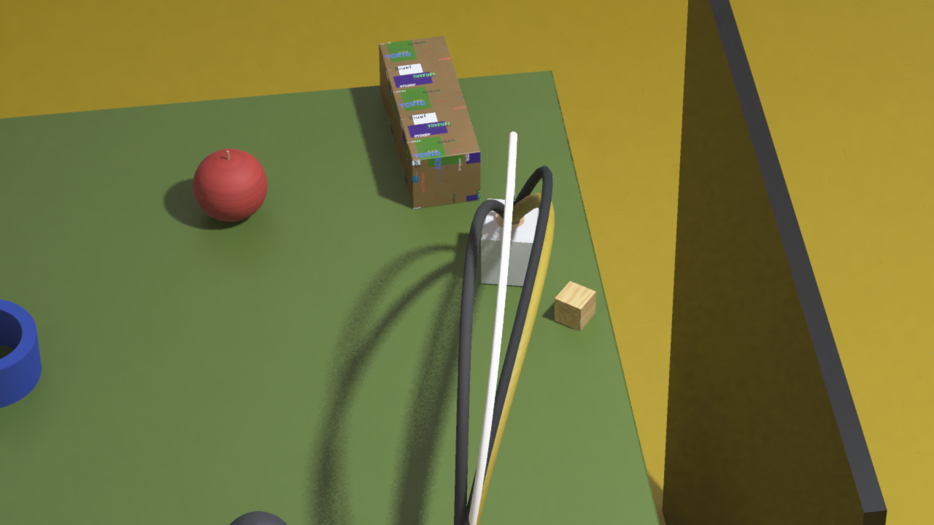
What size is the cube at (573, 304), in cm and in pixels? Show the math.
True size ≈ 4.4 cm
Opposite edges: (555, 297), (595, 314)
Apparent size = √((595 - 555)² + (314 - 297)²) = 43 px
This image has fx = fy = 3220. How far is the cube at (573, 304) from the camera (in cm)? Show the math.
Depth = focal length × true size / apparent size = 3220 × 4.4 / 43 = 329.5 cm
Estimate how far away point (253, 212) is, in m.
3.194
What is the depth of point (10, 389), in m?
3.011
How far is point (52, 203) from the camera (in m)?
3.233
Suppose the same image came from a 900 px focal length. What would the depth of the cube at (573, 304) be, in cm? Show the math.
Depth = focal length × true size / apparent size = 900 × 4.4 / 43 = 92.1 cm
